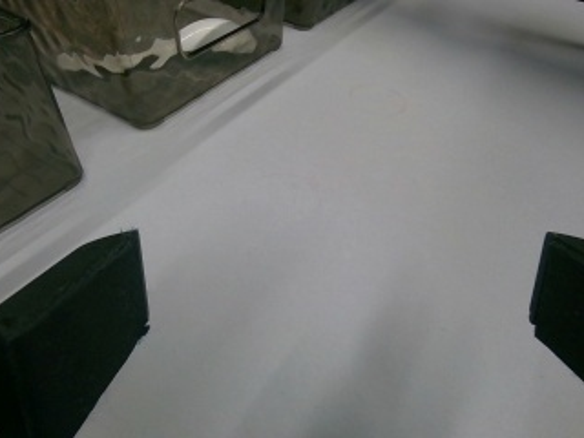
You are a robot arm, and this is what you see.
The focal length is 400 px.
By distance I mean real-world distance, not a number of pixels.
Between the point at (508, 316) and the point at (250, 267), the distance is 12 cm.
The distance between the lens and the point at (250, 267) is 18 cm.
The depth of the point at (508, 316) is 17 cm.
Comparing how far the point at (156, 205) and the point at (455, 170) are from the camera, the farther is the point at (455, 170).
